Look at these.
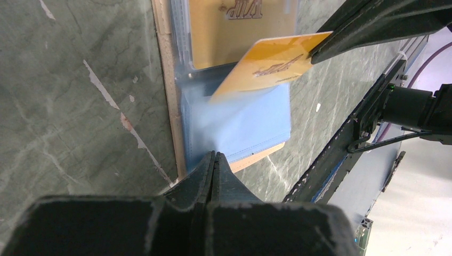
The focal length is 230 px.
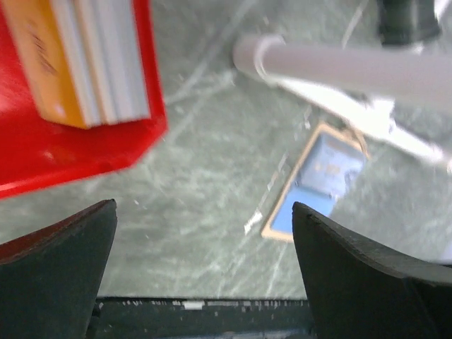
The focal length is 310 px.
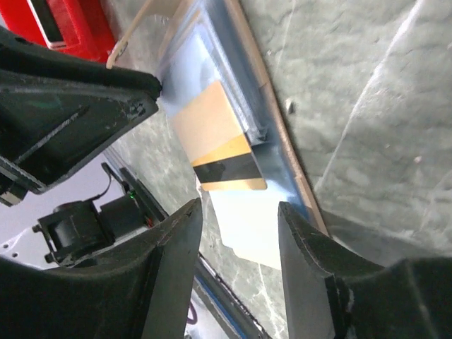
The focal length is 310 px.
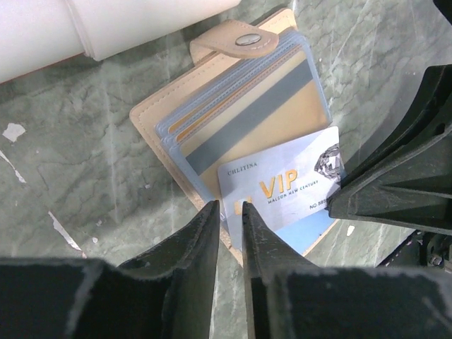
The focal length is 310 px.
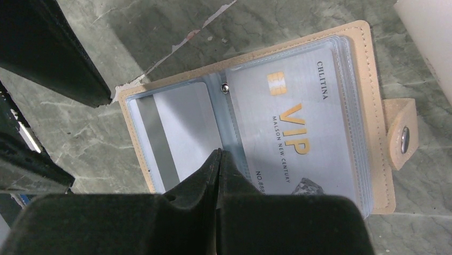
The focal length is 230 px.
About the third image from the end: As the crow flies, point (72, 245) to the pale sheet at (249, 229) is 13.6 in.
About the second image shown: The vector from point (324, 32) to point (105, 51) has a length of 9.0 in.
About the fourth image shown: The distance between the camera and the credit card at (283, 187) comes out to 7.2 in.
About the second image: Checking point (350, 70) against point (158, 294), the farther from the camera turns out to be point (158, 294).
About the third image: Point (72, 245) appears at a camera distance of 17.6 in.
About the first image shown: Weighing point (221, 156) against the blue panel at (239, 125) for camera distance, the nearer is point (221, 156).
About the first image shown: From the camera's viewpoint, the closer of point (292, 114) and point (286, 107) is point (286, 107).
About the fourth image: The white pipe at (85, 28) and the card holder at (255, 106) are 3.2 in apart.
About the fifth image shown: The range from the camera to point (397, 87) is 4.5 in.
